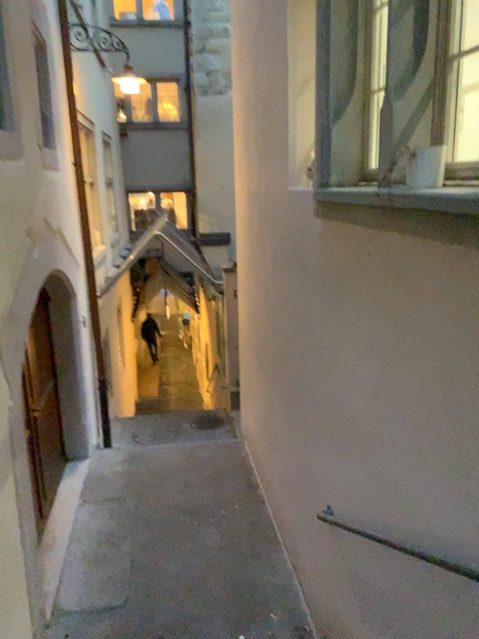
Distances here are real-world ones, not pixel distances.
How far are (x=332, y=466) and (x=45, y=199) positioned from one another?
2.71 metres

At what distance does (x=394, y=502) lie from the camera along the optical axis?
205cm

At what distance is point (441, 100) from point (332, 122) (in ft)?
2.71

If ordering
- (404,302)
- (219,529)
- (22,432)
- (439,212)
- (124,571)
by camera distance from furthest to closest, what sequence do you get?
(219,529)
(124,571)
(22,432)
(404,302)
(439,212)

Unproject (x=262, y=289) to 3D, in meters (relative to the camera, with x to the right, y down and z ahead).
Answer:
(0.20, -0.19, 4.49)

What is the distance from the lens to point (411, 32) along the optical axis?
6.29ft

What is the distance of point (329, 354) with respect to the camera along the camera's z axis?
2801mm

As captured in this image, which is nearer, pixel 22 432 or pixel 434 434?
pixel 434 434

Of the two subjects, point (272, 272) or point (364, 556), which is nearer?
point (364, 556)

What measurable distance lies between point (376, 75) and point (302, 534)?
2835 millimetres

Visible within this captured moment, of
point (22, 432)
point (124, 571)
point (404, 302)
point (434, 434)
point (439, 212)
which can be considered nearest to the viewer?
point (439, 212)

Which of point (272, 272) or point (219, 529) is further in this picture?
point (219, 529)

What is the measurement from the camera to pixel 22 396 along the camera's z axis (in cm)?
302

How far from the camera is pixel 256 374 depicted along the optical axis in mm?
4953

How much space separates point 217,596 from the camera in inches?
145

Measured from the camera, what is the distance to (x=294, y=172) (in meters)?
3.39

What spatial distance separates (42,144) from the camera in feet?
12.8

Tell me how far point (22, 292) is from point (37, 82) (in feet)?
5.85

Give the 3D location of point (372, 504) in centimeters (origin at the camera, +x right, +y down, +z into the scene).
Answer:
(58, 84, 231)

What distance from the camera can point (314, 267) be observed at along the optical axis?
117 inches

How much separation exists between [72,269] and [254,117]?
2.15 m

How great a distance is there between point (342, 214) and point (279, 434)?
2226 mm

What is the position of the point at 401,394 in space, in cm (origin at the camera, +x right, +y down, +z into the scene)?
(59, 30, 192)
